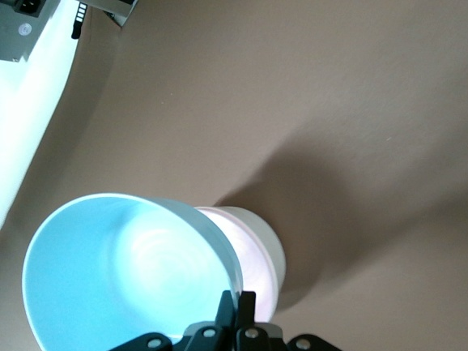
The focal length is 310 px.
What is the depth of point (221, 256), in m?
0.149
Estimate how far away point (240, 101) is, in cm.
27.7
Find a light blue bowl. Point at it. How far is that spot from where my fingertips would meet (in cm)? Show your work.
Where the fingertips would meet: at (240, 310), depth ≈ 16.4 cm
Light blue bowl: at (121, 267), depth ≈ 20.5 cm
Forward = object depth - fingertip depth = 20.5 - 16.4 = 4.1 cm
Right of the fingertips ≈ -8.1 cm
Down from the fingertips ≈ -1.2 cm
Distance = sqrt(forward^2 + right^2 + down^2) = sqrt(4.1^2 + (-8.1)^2 + (-1.2)^2) = 9.2 cm
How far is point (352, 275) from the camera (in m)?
0.263
